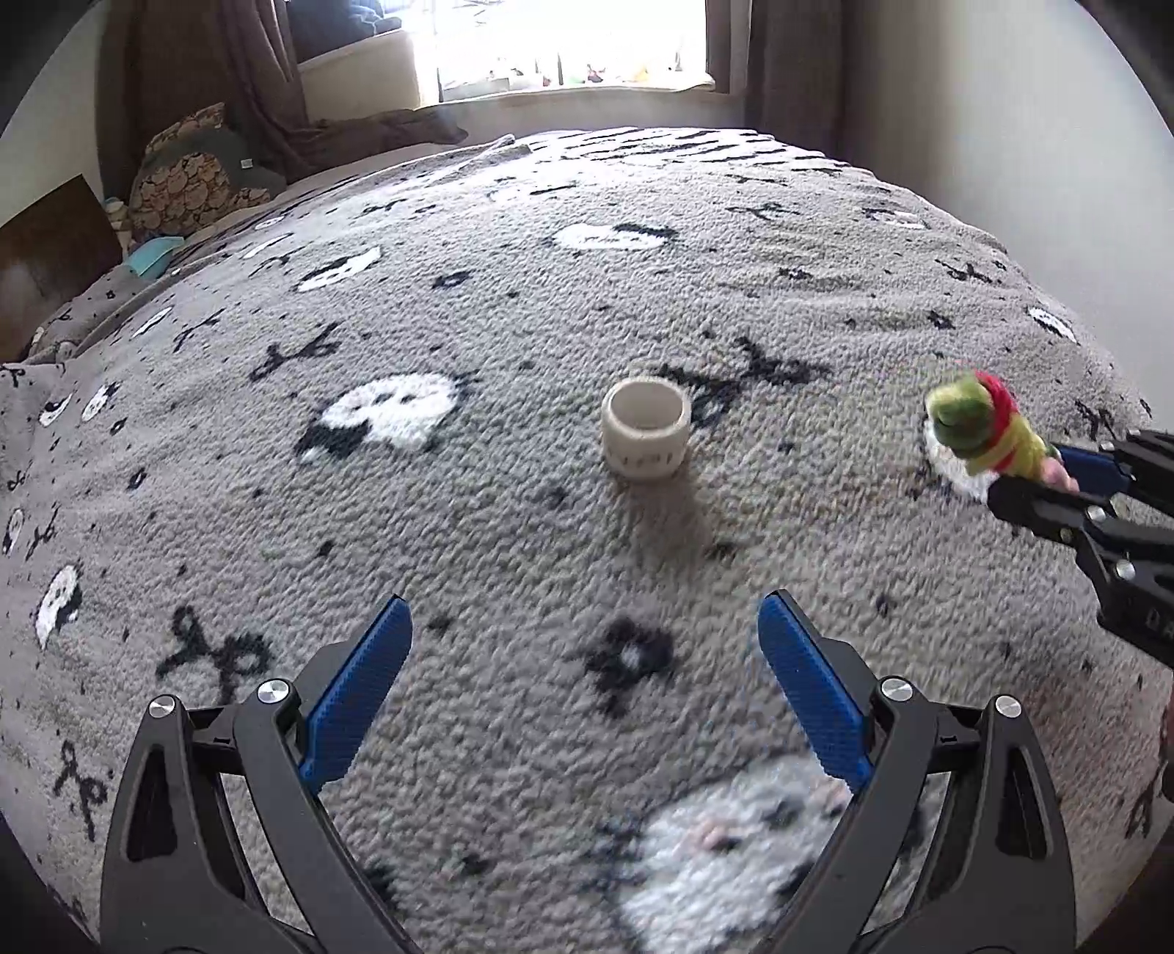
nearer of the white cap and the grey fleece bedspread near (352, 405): white cap
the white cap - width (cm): 3.2
